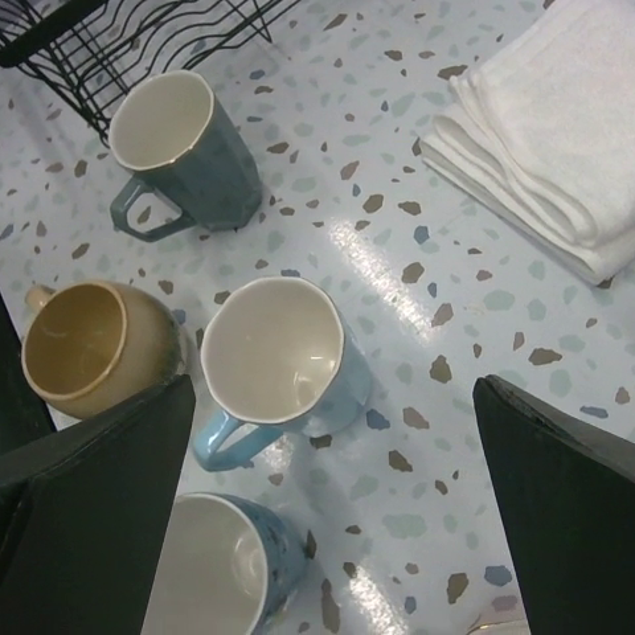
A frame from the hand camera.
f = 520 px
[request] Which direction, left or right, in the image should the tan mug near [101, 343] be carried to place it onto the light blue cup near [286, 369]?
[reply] right
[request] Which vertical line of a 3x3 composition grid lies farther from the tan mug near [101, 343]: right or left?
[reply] right
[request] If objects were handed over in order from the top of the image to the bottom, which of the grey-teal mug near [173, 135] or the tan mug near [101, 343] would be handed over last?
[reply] the tan mug
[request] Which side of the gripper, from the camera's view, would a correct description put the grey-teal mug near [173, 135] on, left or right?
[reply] left
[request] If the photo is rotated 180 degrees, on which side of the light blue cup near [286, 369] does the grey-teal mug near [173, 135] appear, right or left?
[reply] right
